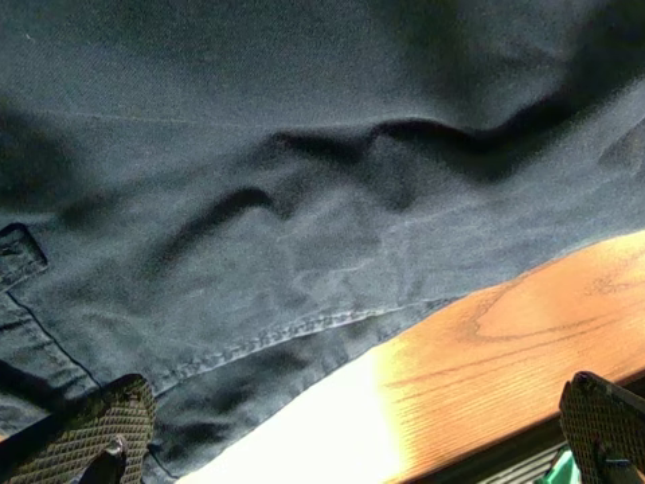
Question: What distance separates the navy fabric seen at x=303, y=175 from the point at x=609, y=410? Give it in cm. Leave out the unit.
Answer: 9.5

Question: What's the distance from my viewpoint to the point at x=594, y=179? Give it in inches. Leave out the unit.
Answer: 6.7

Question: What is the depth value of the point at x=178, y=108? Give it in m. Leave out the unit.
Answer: 0.108

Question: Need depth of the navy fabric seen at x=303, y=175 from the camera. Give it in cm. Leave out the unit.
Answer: 13.1

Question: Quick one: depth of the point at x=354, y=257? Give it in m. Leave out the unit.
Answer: 0.154

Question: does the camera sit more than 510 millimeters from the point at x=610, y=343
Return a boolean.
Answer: false

